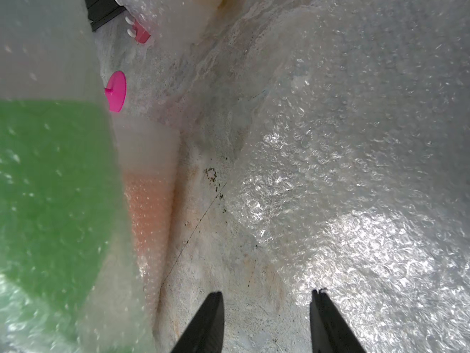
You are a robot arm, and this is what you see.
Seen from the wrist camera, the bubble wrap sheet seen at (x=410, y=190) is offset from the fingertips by 4in to the right.
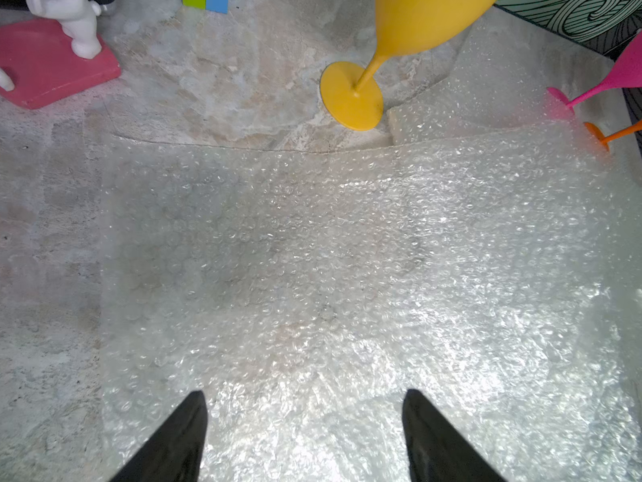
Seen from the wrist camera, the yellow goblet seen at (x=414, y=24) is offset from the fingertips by 3in to the right.
